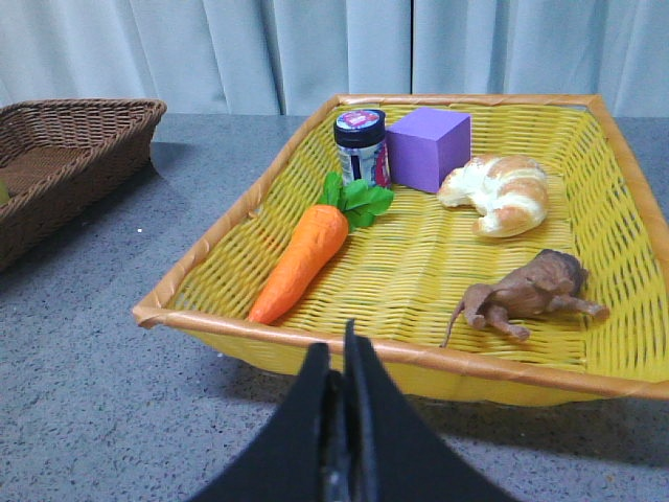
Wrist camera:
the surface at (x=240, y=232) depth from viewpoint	39.4 cm
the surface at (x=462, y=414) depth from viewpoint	30.2 cm
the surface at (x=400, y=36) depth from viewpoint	66.8 cm
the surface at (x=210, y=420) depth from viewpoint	31.3 cm
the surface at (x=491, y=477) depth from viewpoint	27.0 cm
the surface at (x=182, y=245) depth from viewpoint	48.1 cm
